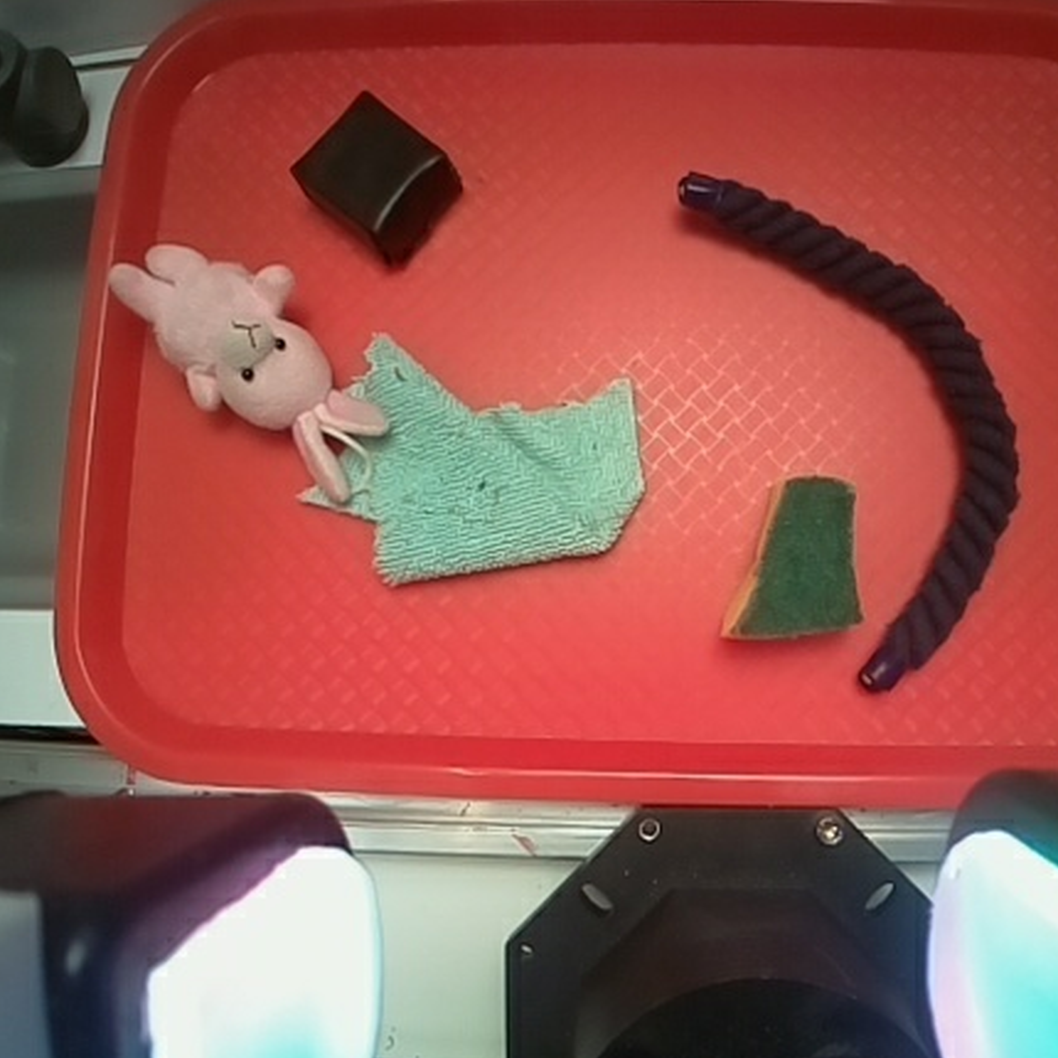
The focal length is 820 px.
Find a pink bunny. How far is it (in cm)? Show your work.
Pixel: (212, 311)
Edge pixels: (173, 243), (346, 476)
Size in the image = √((346 - 173)² + (476 - 243)²) = 290 px
Actual size ≈ 10.3 cm
Depth = focal length × actual size / size in the image = 820 × 10.3 / 290 = 29.1 cm
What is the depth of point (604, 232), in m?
0.299
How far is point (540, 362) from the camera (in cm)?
29.5
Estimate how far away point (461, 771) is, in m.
0.274
